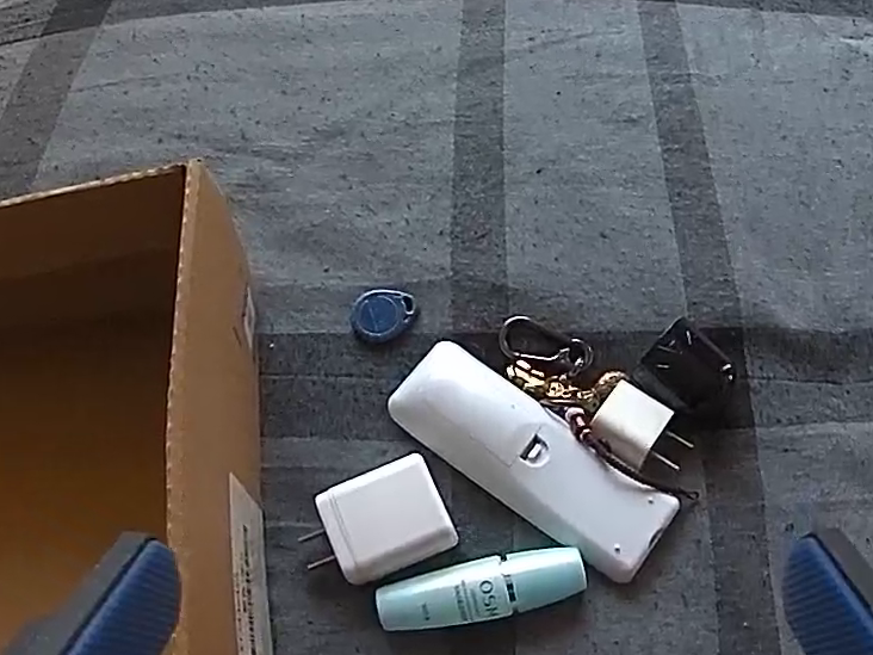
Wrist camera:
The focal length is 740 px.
**If a banner gradually covered the image from the top down, which of the white charger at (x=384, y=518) or the long white remote would be hidden first?
[A] the long white remote
[B] the white charger**
A

**When handing tools across in bottom-to-top image order, which of the white charger or the long white remote passes over first?
[A] the long white remote
[B] the white charger**
B

